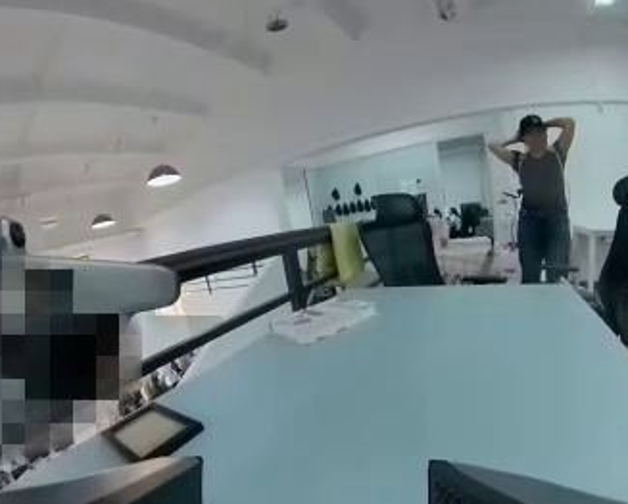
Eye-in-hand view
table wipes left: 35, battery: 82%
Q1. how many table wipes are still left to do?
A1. there are 35 table wipes left.

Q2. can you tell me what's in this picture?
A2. it's a bright office-like room with a big pale table, a stack of papers, a dark-framed rectangular object, black chairs, a yellow-green cloth over a black railing, and someone standing at the back with their hands behind their head.

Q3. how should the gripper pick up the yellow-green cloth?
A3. pinch a fold of it near the top and lift it gently up off the railing.

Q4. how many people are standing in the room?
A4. just one

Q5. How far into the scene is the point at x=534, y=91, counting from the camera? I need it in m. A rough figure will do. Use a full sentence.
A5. Along the camera's viewing axis, the point at x=534, y=91 is 2.7 m out.

